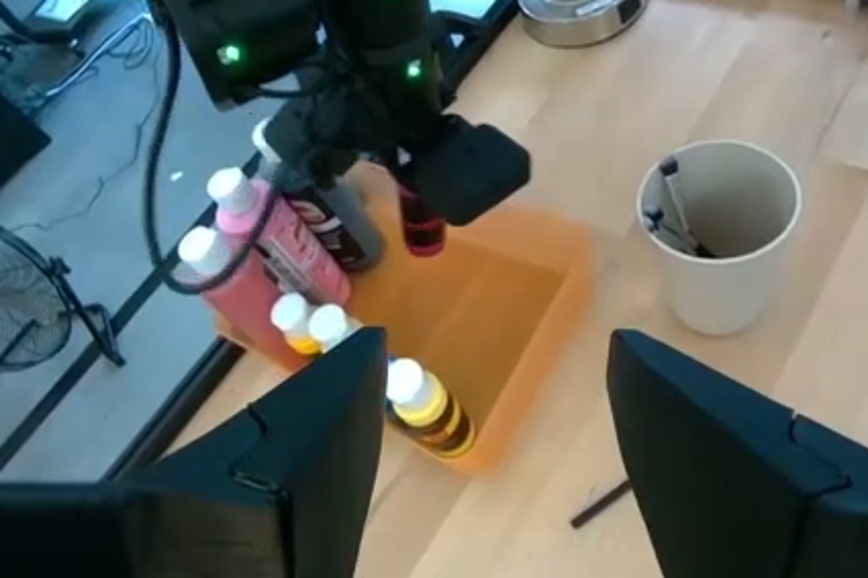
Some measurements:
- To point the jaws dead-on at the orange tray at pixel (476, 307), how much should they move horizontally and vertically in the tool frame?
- 2.2 cm right, 17.5 cm down
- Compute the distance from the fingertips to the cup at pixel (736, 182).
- 34.3 cm
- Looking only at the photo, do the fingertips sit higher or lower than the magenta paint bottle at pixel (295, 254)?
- lower
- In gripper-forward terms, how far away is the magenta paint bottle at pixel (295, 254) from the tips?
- 37.5 cm
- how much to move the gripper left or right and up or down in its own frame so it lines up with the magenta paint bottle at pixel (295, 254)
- 11.9 cm left, 12.6 cm down
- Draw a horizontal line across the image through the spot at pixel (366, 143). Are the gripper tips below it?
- yes
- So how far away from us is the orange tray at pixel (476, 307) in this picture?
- 53.0 cm
